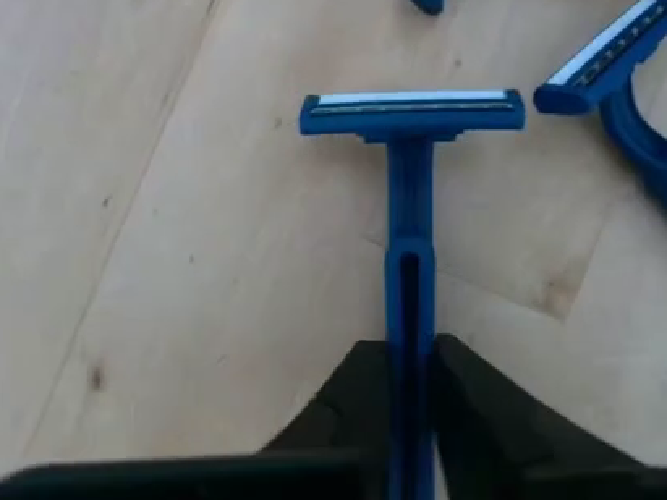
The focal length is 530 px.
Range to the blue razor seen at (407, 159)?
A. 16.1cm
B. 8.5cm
B
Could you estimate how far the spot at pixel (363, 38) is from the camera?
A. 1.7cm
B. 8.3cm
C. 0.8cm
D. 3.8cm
B
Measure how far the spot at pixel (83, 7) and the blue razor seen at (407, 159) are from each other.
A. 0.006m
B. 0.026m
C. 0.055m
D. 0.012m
C
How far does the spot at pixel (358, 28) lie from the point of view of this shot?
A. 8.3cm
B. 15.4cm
A
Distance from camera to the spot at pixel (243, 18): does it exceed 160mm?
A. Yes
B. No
B
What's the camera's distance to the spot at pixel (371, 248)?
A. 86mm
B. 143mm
A
